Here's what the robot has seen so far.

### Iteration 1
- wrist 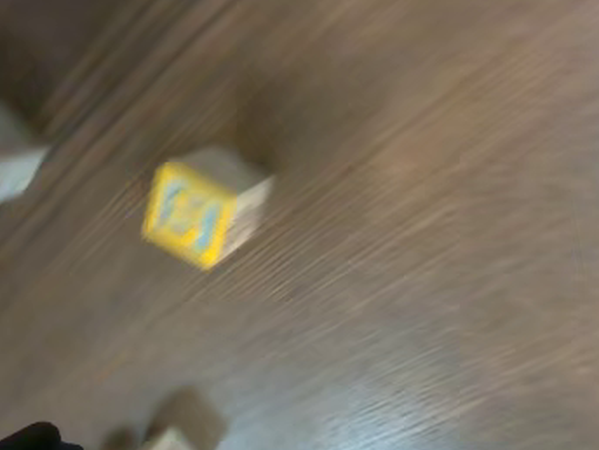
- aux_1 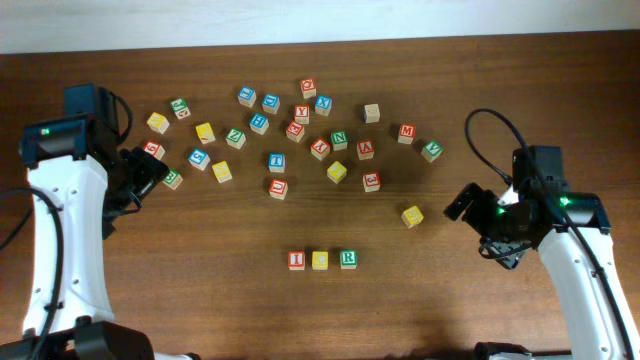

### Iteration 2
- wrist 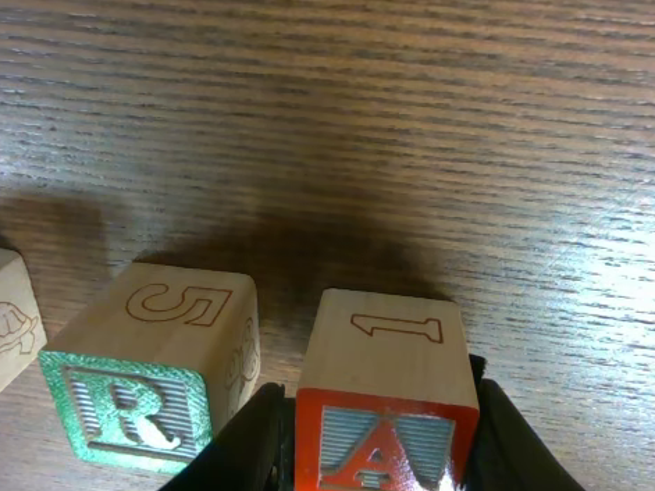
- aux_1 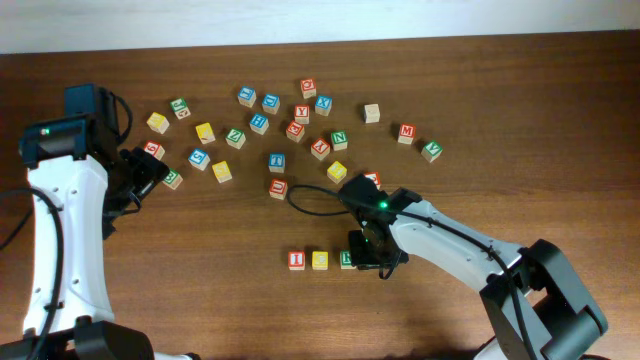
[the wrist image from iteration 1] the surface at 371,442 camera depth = 252 mm.
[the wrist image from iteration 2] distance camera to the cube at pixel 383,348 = 83 mm.
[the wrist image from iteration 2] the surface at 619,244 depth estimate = 86 mm.
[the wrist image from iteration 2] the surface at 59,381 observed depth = 83 mm.
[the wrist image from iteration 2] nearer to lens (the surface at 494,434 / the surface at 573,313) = The surface at 494,434.
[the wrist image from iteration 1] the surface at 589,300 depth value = 193 mm.
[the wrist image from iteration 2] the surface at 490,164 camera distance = 83 mm.
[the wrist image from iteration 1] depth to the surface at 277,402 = 265 mm.
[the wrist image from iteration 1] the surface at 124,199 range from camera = 258 mm.
